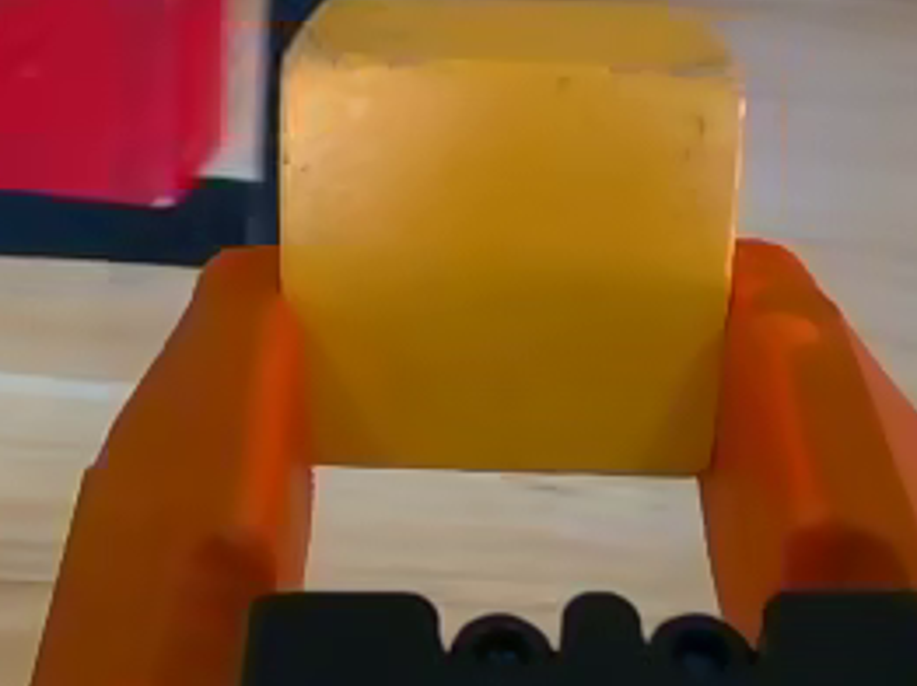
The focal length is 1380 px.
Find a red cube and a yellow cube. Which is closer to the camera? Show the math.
Red cube: at (82, 47), depth: about 23.3 cm
Yellow cube: at (509, 173), depth: about 12.5 cm
Compare the depths: 12.5 < 23.3
Closer: yellow cube
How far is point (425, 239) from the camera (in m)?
0.13
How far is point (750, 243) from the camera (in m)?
0.14
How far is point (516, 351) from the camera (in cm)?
13.1
